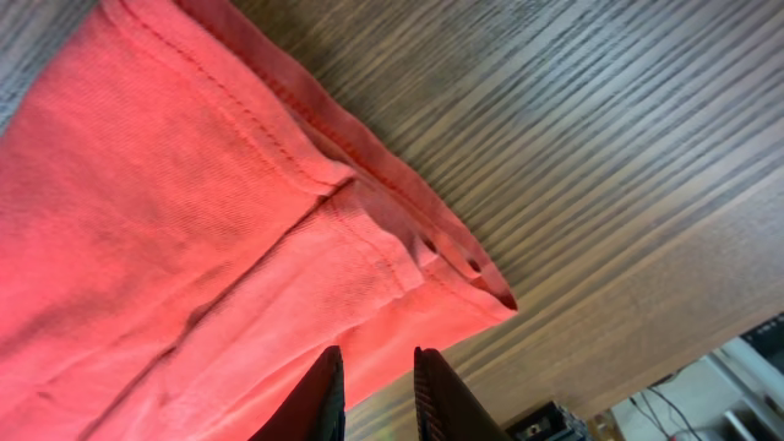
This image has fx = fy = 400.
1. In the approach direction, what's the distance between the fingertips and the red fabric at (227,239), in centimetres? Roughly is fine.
6 centimetres.
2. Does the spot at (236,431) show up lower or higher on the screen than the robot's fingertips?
Lower.
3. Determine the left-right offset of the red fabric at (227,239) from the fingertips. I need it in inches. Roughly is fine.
2 inches left.
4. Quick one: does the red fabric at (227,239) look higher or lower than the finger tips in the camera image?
Higher.
